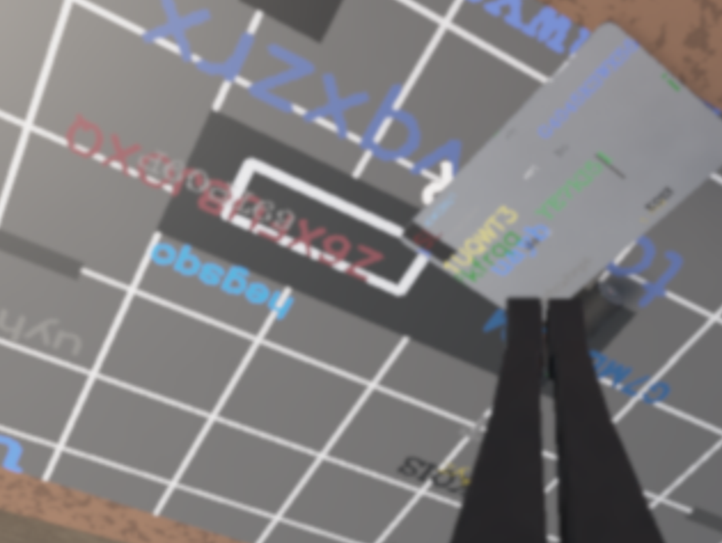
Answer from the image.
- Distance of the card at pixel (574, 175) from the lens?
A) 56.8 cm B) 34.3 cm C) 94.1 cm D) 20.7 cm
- D)
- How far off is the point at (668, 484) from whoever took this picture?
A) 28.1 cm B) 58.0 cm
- A)
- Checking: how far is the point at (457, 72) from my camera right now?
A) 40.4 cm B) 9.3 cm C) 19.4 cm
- C)
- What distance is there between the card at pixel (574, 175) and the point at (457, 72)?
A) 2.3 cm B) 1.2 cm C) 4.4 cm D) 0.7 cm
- C)
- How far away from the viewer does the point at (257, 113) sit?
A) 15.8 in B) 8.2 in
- B)
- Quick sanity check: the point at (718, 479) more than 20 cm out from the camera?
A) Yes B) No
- A)
